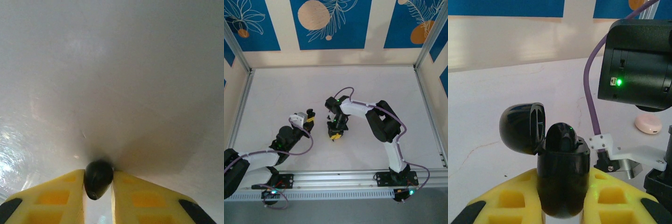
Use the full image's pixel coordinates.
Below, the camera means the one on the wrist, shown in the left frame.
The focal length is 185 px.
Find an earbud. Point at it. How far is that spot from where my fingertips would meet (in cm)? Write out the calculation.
Where the fingertips would meet: pixel (99, 178), depth ≈ 9.4 cm
Earbud: pixel (98, 175), depth ≈ 8.1 cm
Ahead = object depth - fingertip depth = 8.1 - 9.4 = -1.3 cm
Right of the fingertips ≈ -0.1 cm
Down from the fingertips ≈ -0.6 cm
Straight-line distance = √(ahead² + right² + down²) = √((-1.3)² + (-0.1)² + (-0.6)²) = 1.4 cm
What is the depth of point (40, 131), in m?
0.091
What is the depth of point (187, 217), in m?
0.054
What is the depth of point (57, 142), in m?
0.092
